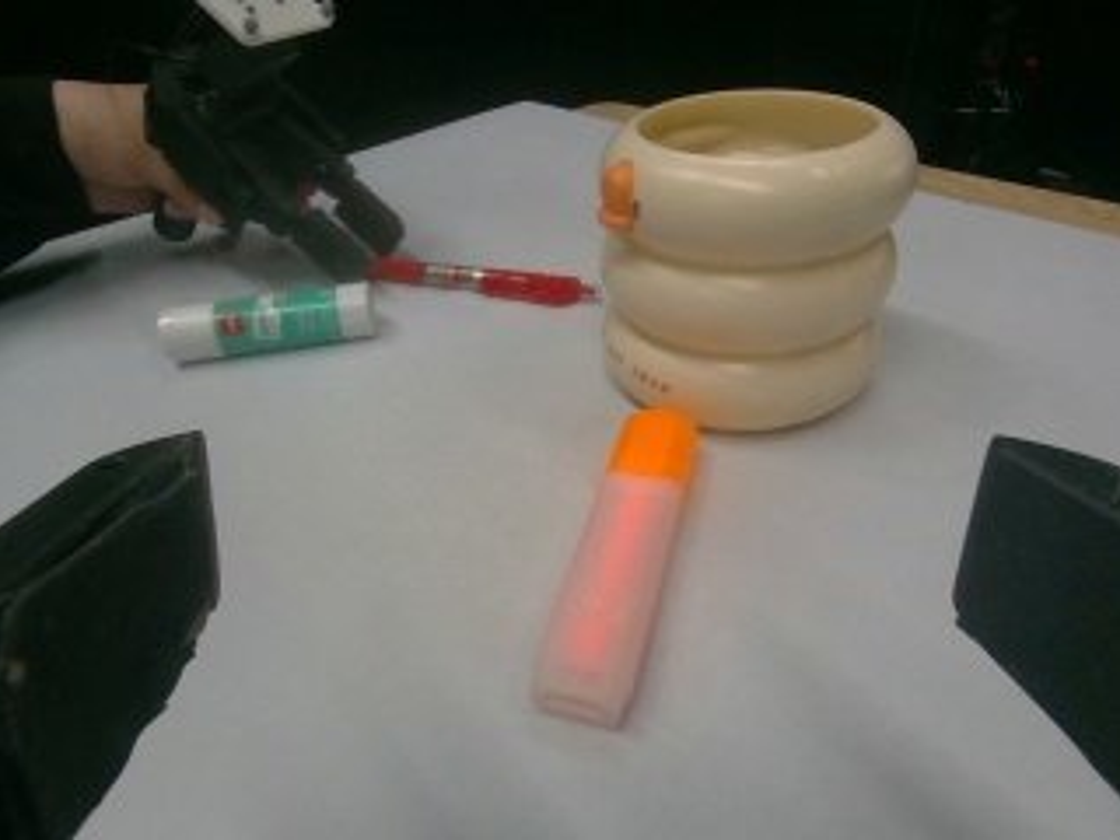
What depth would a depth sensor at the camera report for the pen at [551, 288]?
The pen at [551, 288] appears at a camera distance of 36.8 centimeters.
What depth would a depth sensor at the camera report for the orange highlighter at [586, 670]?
The orange highlighter at [586, 670] appears at a camera distance of 18.6 centimeters.
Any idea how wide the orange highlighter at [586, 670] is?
Side to side, the width of the orange highlighter at [586, 670] is about 2.4 centimeters.
